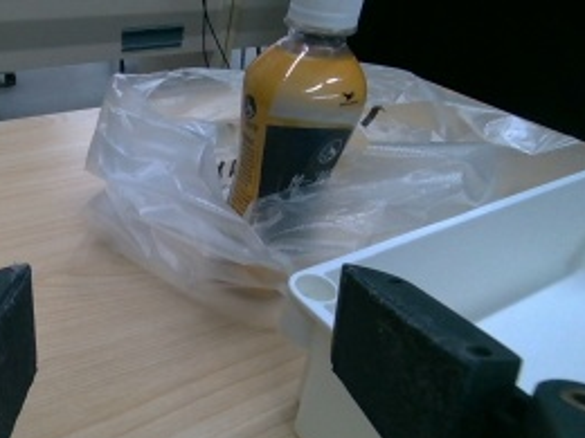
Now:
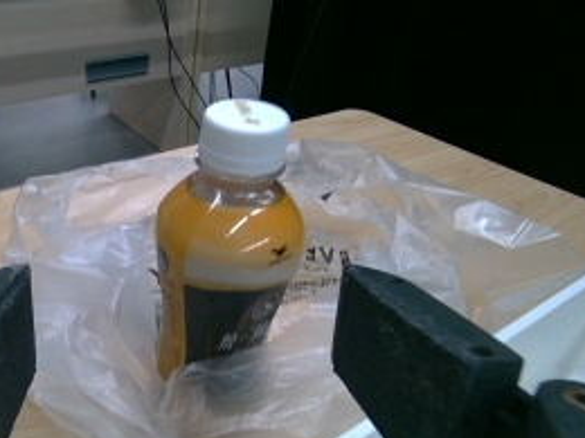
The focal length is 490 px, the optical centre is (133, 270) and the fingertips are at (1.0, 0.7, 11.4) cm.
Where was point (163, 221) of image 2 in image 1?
[255, 76]
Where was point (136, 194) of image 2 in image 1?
[199, 104]
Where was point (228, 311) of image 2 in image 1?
[300, 149]
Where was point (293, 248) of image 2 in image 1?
[359, 97]
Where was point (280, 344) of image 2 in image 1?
[341, 179]
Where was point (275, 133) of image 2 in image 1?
out of view
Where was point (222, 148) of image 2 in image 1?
[312, 4]
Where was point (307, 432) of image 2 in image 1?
[363, 231]
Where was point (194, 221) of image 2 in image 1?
[283, 70]
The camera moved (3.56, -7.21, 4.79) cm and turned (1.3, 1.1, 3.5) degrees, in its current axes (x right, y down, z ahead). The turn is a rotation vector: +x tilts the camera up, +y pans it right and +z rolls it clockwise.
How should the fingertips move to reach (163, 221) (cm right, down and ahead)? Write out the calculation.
Match in image 1: (255, 76)
Lens distortion: small
Corrected for the turn = (255, 76) rotated by (-1.3, -1.1, -3.5) degrees = (232, 83)
Shift in y = 83 − 221 = -138 px
Pixels from centre = 83 − 270 = -187 px
Depth = (focal length × move down − pixels from centre × move ahead) / shift = (490 × (-7.21) − (-187) × 4.79) / (-138) = (-3532.9 − (-895.73)) / (-138) = -2637.17 / (-138) = 19.1 cm
Right of the camera = (x − centre x) × depth / focal length = (163 − 133) × 19.1 / 490 = 1.2 cm
Down from the camera = (y − centre y) × depth / focal length = (221 − 270) × 19.1 / 490 = -1.9 cm
From the fingertips = (right, down, depth) − fingertips = (1.2, -1.9, 19.1) − (1.0, 0.7, 11.4) = (0.2, -2.6, 7.7) cm
Between the fingers? no
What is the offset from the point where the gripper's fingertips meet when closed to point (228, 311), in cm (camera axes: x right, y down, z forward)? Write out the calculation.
Match in image 1: (300, 149)
Lens distortion: small
Corrected for the turn = (300, 149) rotated by (-1.3, -1.1, -3.5) degrees = (281, 152)
Shift in y = 152 − 311 = -159 px
Pixels from centre = 152 − 270 = -118 px
Depth = (focal length × move down − pixels from centre × move ahead) / shift = (490 × (-7.21) − (-118) × 4.79) / (-159) = (-3532.9 − (-565.22)) / (-159) = -2967.68 / (-159) = 18.7 cm
Right of the camera = (x − centre x) × depth / focal length = (228 − 133) × 18.7 / 490 = 3.6 cm
Down from the camera = (y − centre y) × depth / focal length = (311 − 270) × 18.7 / 490 = 1.6 cm
From the fingertips = (right, down, depth) − fingertips = (3.6, 1.6, 18.7) − (1.0, 0.7, 11.4) = (2.6, 0.9, 7.3) cm
Between the fingers? no
